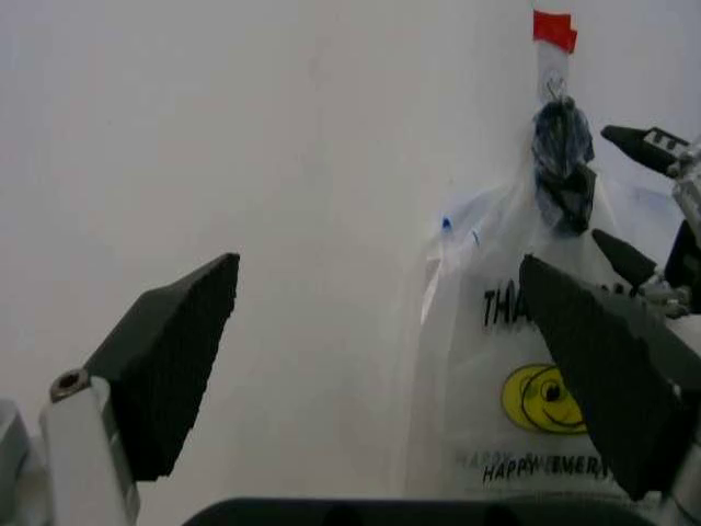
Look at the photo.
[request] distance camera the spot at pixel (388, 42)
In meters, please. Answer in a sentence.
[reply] The camera sees the spot at pixel (388, 42) at a depth of 0.377 m.
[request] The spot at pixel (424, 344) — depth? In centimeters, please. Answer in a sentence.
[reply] The spot at pixel (424, 344) lies at roughly 37.9 cm from the camera.
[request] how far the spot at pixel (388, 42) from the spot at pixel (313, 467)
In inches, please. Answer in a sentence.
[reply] The segment joining the spot at pixel (388, 42) and the spot at pixel (313, 467) has a length of 14.0 in.
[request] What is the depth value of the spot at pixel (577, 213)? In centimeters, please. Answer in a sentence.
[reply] In camera coordinates, the spot at pixel (577, 213) has a depth of 39.9 cm.
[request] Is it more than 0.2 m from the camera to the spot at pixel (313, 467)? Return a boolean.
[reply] true
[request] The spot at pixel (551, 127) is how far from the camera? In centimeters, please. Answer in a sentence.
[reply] The spot at pixel (551, 127) has a depth from the camera of 40.4 cm.
